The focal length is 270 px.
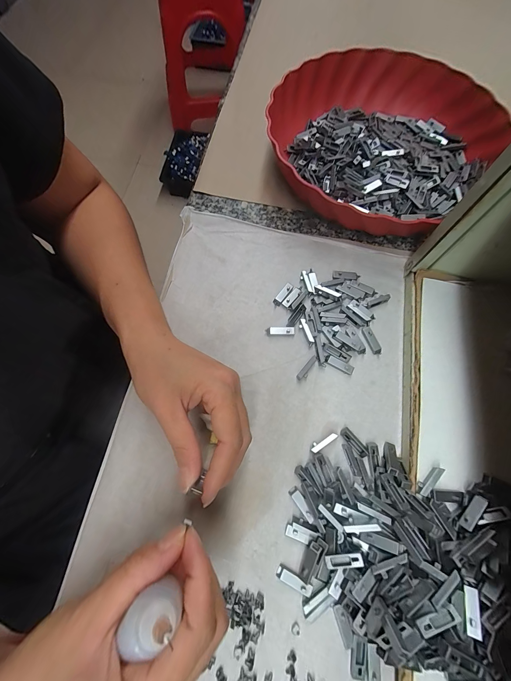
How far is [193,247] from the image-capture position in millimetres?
278

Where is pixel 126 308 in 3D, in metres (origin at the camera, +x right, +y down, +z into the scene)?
(-0.096, -0.024, 0.205)

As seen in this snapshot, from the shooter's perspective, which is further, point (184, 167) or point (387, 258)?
point (184, 167)

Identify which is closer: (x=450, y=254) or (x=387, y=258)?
(x=450, y=254)

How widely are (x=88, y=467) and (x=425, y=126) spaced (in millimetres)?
526

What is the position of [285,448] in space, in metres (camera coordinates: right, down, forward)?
(0.024, 0.087, 0.219)

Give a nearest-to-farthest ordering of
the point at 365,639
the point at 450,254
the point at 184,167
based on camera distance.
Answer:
the point at 365,639
the point at 450,254
the point at 184,167

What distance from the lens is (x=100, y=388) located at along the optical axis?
0.262 m

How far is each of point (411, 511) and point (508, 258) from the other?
208 millimetres

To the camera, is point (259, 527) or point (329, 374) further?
point (329, 374)

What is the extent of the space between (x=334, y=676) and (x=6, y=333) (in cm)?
29.4

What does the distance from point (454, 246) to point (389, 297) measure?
0.062m

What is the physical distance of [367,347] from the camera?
9.54 inches

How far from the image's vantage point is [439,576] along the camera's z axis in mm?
166

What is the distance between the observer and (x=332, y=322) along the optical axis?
0.248 m

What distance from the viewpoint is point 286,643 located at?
0.178m

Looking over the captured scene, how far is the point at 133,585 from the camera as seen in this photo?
13.1 centimetres

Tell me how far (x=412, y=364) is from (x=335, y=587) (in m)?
0.170

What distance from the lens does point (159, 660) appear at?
11.5 cm

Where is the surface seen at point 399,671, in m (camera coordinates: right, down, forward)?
(0.087, 0.199, 0.165)

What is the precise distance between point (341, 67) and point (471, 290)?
12.07 inches

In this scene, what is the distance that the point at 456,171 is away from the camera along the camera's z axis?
30.0 cm

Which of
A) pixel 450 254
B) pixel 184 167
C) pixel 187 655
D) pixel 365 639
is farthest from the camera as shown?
pixel 184 167
